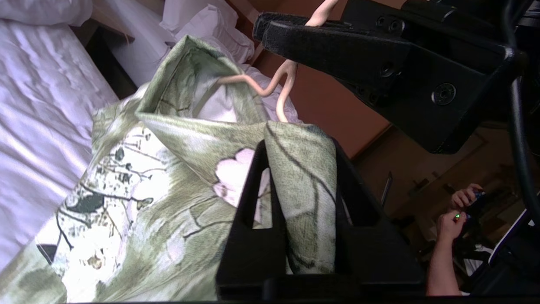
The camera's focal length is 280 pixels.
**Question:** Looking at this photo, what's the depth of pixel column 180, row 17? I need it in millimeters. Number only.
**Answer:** 1763

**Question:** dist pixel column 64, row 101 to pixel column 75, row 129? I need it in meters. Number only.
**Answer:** 0.094

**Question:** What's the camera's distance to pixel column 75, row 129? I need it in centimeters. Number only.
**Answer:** 60.6

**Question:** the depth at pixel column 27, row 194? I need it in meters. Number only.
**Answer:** 0.430

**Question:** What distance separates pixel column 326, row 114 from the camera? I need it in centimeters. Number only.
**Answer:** 251.0

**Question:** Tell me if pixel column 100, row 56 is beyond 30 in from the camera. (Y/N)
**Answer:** Y

